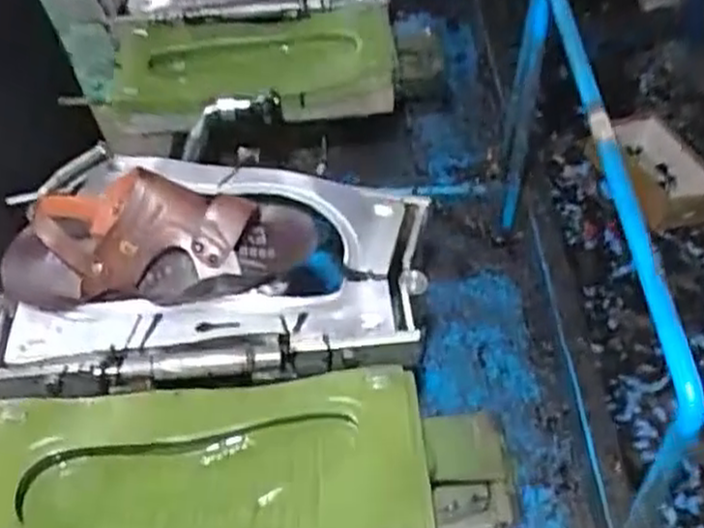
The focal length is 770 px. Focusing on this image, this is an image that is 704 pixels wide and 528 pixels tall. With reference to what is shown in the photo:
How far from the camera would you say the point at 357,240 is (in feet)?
2.722

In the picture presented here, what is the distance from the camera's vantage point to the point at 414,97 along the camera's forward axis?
109.8 centimetres

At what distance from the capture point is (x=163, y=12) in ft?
3.389

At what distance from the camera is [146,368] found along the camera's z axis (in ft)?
2.290

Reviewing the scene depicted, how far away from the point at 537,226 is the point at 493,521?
478mm

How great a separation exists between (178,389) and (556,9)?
491 millimetres

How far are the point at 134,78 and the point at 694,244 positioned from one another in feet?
4.683

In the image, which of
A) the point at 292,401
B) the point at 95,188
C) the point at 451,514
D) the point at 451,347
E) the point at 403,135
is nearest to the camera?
the point at 451,514

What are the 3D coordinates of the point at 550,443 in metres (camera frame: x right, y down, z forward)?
(0.213, 0.192, 0.821)

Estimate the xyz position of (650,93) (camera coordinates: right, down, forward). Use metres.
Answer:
(0.855, -0.489, 2.199)

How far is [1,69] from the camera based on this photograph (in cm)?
106.9

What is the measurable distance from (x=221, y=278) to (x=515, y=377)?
378 mm

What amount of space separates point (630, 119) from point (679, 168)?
0.209m

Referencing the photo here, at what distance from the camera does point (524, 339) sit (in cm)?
92.2

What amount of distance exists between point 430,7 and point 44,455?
979 mm

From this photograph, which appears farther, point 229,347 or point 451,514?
point 229,347

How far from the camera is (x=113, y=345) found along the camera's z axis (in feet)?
2.354

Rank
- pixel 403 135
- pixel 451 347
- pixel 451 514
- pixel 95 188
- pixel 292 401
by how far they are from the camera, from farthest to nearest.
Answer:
1. pixel 403 135
2. pixel 451 347
3. pixel 95 188
4. pixel 292 401
5. pixel 451 514

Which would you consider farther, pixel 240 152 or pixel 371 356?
pixel 240 152

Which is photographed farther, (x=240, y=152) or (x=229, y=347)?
(x=240, y=152)

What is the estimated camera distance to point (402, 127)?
3.763ft

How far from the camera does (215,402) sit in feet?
2.259

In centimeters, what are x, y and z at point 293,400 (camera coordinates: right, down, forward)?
(-5.2, 12.2, 68.4)
